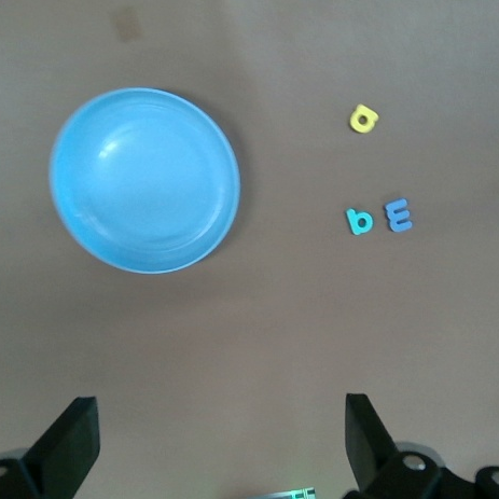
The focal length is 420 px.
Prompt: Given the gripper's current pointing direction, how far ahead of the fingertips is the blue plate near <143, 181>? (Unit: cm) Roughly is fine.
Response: Close to 31 cm.

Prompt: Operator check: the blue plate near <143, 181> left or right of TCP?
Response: Looks like left.

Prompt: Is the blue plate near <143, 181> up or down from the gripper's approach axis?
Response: Go up.

